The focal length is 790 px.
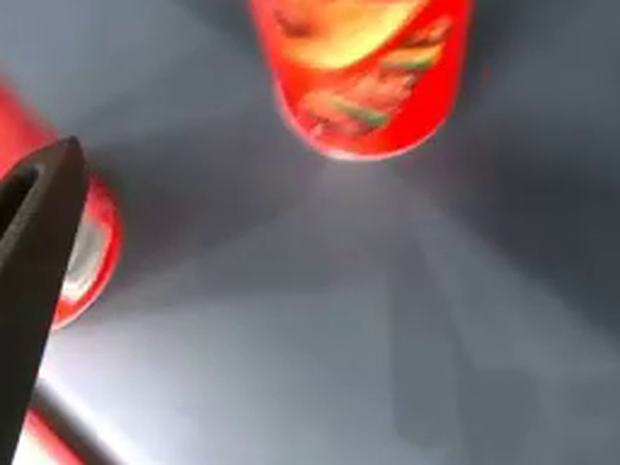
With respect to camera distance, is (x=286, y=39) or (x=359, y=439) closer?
(x=286, y=39)

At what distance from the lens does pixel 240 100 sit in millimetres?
291

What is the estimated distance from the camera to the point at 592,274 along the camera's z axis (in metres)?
0.261

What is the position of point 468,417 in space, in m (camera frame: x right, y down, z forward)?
(0.050, 0.058, 0.251)

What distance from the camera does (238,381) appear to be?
26.1 centimetres

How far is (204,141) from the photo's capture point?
28.7 centimetres

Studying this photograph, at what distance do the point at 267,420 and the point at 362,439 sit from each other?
30 millimetres

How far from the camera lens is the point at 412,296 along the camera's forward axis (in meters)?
0.264

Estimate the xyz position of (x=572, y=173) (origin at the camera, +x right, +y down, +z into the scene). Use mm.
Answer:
(91, -21, 272)

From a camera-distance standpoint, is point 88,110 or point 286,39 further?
point 88,110

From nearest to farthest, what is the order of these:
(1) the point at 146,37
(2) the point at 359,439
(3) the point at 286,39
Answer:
(3) the point at 286,39
(2) the point at 359,439
(1) the point at 146,37

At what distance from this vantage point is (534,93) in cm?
28.2

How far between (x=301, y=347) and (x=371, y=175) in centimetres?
6.4

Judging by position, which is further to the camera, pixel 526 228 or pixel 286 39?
pixel 526 228

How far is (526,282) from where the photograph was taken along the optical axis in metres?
0.262

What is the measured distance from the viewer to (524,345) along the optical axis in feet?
0.841

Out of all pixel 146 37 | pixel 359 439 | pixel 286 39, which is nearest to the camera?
pixel 286 39

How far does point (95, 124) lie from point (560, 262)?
0.565ft

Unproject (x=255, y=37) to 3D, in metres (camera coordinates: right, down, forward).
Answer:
(-0.021, -0.074, 0.299)

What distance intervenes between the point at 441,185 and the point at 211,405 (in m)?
0.106

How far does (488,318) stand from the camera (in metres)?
0.260

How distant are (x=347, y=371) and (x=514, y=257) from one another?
6.7 cm

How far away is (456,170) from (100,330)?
5.22 inches
